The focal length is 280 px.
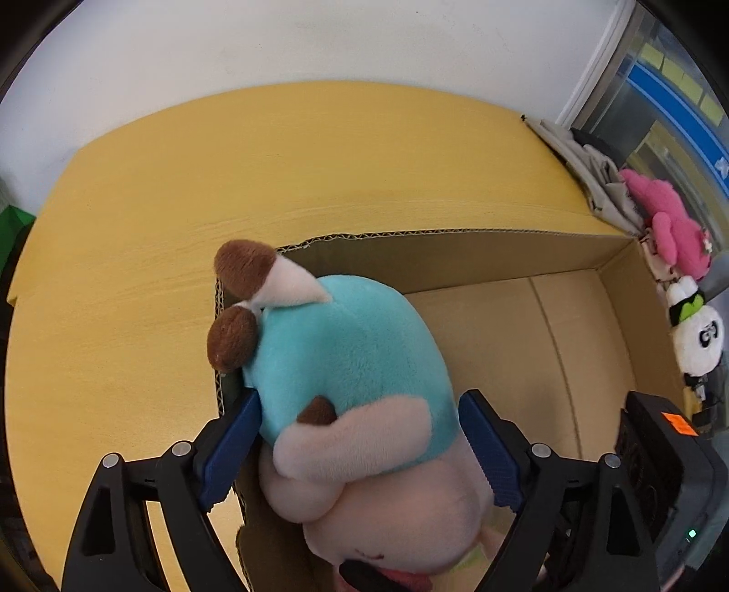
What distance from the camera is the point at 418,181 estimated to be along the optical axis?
32.5cm

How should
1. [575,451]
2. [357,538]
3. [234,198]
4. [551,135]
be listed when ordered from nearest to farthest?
1. [357,538]
2. [575,451]
3. [234,198]
4. [551,135]

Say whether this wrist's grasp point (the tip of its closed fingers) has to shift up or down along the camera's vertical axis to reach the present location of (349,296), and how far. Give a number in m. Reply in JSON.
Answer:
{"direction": "up", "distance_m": 0.041}

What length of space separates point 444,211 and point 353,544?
32.4 cm

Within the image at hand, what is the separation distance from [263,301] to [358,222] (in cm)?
19.7

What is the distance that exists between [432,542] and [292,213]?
0.959 feet

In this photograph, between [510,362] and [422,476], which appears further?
[510,362]

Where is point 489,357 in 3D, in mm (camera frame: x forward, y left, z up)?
(229, -115, -39)

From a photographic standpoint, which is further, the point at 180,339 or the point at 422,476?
the point at 180,339

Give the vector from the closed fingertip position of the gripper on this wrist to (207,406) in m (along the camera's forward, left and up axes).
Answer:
(0.058, 0.120, -0.038)

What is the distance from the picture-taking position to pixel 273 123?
352mm

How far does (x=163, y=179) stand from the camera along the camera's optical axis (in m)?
0.281

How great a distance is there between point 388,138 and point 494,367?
1.144 feet

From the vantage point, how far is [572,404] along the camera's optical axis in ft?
0.732

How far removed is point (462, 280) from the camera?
0.241 metres

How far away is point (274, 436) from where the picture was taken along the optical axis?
0.099 meters

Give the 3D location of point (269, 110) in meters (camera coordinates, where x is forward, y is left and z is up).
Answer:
(0.371, 0.157, 0.351)

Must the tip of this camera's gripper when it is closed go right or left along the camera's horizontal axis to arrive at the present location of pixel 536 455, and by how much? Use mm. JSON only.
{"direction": "right", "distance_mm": 53}

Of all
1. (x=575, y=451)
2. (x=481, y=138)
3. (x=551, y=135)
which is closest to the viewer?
(x=575, y=451)

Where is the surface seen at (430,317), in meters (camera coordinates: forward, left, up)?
(0.235, -0.060, -0.003)

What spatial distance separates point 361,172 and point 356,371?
29.3cm

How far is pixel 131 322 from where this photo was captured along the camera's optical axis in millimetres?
203

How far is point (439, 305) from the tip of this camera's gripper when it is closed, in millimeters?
138

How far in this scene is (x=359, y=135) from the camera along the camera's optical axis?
1.168 ft

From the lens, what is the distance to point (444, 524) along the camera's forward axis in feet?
0.285

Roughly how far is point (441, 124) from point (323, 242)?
445mm
